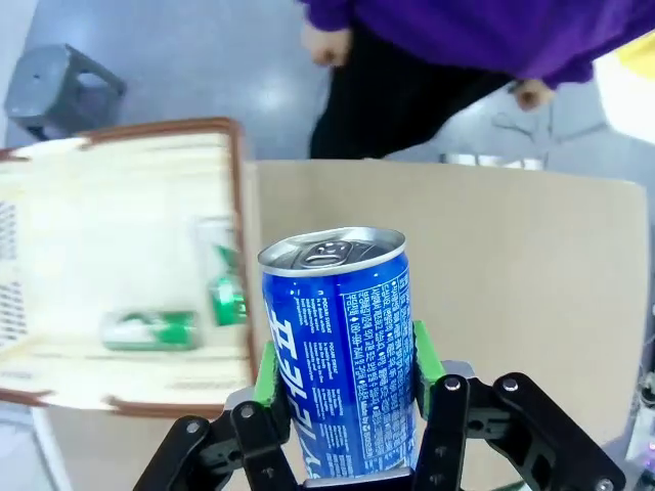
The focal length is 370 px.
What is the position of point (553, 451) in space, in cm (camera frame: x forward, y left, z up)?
(7.0, -5.5, -4.9)

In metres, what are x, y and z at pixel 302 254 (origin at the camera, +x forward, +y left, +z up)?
(0.115, 0.008, -0.001)

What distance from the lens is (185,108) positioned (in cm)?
126.3

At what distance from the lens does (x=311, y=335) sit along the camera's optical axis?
104mm

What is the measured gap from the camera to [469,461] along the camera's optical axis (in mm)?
541

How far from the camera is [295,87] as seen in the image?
4.309 feet

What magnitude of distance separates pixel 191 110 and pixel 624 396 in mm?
1606

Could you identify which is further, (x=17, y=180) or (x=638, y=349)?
(x=638, y=349)

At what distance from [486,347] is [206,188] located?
478 millimetres

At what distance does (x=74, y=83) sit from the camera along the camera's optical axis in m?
0.924

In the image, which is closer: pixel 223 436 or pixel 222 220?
pixel 223 436

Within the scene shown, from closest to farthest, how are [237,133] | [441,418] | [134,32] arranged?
1. [441,418]
2. [237,133]
3. [134,32]

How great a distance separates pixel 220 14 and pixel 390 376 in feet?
5.209

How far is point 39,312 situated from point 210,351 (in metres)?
0.289

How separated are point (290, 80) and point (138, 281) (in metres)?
1.101

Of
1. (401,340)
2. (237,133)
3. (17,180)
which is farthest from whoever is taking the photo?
(17,180)

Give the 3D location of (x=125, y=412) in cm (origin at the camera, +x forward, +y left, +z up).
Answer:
(27.7, 18.3, -14.5)

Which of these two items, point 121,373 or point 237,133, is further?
point 121,373

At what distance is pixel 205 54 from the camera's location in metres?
1.258

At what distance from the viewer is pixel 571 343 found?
0.563 meters

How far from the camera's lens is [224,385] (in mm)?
345

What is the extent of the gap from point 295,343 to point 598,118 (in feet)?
7.357

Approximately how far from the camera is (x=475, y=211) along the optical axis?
0.529 meters
